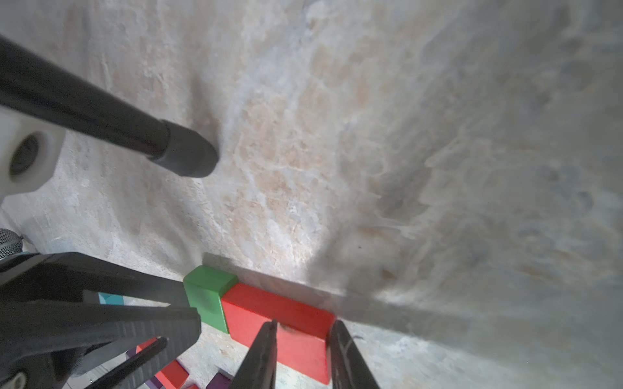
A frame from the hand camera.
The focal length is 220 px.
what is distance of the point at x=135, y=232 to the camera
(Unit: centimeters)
approx. 17.7cm

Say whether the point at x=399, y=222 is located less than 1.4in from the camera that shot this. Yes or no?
no

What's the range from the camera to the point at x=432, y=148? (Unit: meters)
approx. 0.066m

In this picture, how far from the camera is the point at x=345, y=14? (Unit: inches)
approx. 2.5in

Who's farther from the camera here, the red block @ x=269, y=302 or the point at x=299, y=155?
the red block @ x=269, y=302

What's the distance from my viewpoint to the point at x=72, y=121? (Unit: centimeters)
approx. 5.7cm

